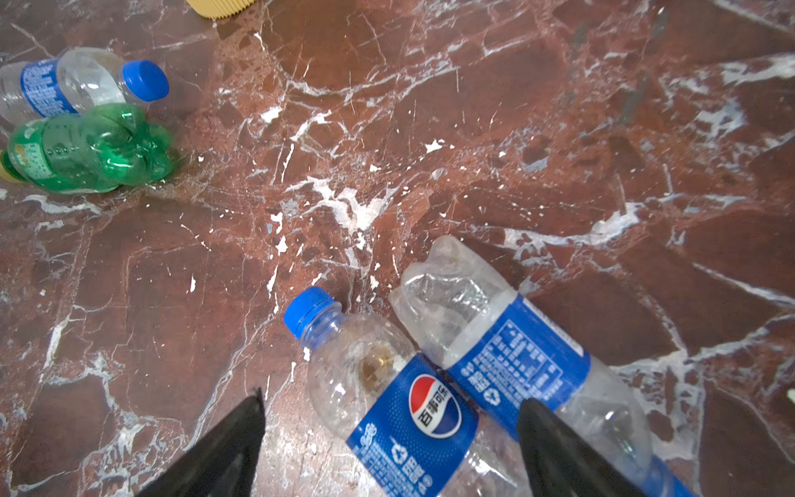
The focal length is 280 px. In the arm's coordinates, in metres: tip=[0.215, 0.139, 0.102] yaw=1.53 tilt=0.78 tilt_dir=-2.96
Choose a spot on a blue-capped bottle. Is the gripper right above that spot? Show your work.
Blue-capped bottle: at (432, 449)
Where the gripper would land: (401, 391)
Error right in the image ≈ 0.013 m
Error up in the image ≈ -0.021 m
Image right, in the arm's axes = (cos(yaw), sin(yaw)) = (cos(1.53), sin(1.53)) = (0.041, 0.999)
Image up, in the arm's axes = (-sin(yaw), cos(yaw)) = (-0.999, 0.041)
Move = error right × image right + error up × image up = 0.013 × (0.041, 0.999) + (-0.021) × (-0.999, 0.041) = (0.022, 0.012) m
Target = tip + move = (0.215, 0.139) + (0.022, 0.012) = (0.237, 0.151) m
Distance to move = √(0.022² + 0.012²) = 0.025 m
Lined up (within 0.02 m)? 0.025 ≥ 0.02, so no
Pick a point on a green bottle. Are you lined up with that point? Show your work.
Green bottle: at (89, 152)
Where the gripper would land: (401, 391)
Error right in the image ≈ -0.244 m
Error up in the image ≈ 0.153 m
Image right, in the arm's axes = (cos(yaw), sin(yaw)) = (cos(1.53), sin(1.53)) = (0.041, 0.999)
Image up, in the arm's axes = (-sin(yaw), cos(yaw)) = (-0.999, 0.041)
Move = error right × image right + error up × image up = -0.244 × (0.041, 0.999) + 0.153 × (-0.999, 0.041) = (-0.163, -0.237) m
Target = tip + move = (0.215, 0.139) + (-0.163, -0.237) = (0.052, -0.098) m
Distance to move = √((-0.163)² + (-0.237)²) = 0.288 m
Lined up (within 0.02 m)? 0.288 ≥ 0.02, so no
